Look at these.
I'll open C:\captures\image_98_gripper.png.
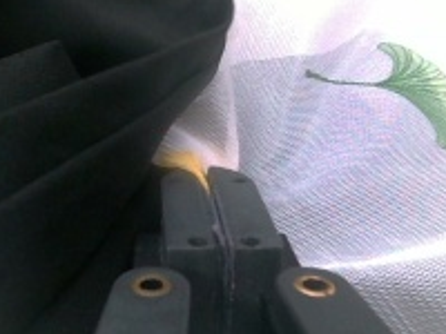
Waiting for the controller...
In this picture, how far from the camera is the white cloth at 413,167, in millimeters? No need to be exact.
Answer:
I'd say 182 mm.
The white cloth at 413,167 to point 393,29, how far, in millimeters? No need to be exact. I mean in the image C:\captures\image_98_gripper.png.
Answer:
Approximately 68 mm.
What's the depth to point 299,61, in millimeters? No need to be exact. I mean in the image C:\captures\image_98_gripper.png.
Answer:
Roughly 199 mm from the viewpoint.
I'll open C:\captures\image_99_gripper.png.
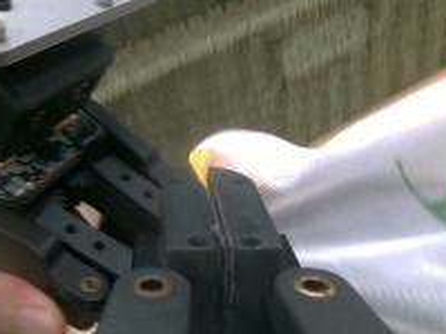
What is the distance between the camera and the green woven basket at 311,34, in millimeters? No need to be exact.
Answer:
The camera is 343 mm from the green woven basket at 311,34.
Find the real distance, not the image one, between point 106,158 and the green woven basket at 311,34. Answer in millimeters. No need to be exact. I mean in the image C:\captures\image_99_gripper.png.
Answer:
It comes to 214 mm.
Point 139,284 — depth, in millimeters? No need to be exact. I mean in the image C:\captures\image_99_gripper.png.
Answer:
Approximately 71 mm.
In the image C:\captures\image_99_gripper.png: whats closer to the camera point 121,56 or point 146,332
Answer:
Point 146,332, it seems.
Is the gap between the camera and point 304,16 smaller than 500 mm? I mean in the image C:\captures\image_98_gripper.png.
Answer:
Yes
